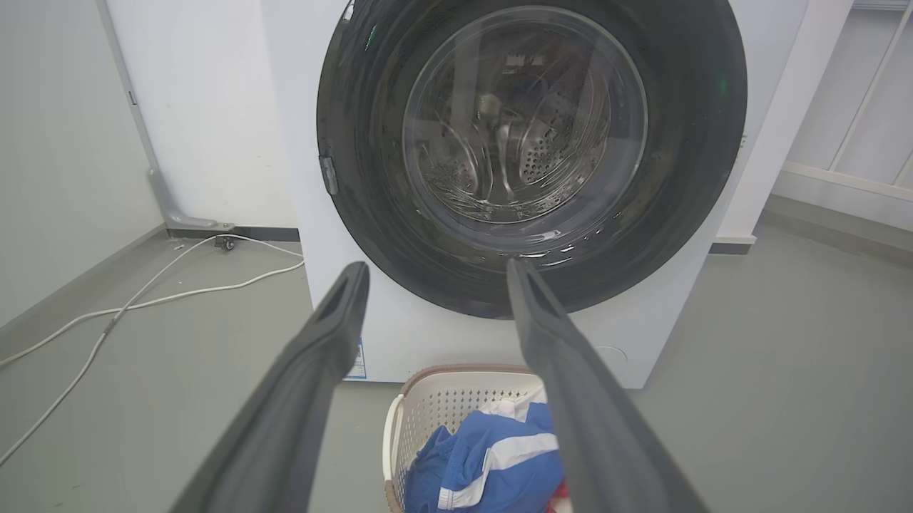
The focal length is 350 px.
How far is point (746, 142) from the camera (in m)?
0.429
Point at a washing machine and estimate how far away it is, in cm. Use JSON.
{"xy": [515, 129], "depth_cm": 47.6}
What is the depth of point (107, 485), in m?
0.506
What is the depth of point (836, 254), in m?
1.216
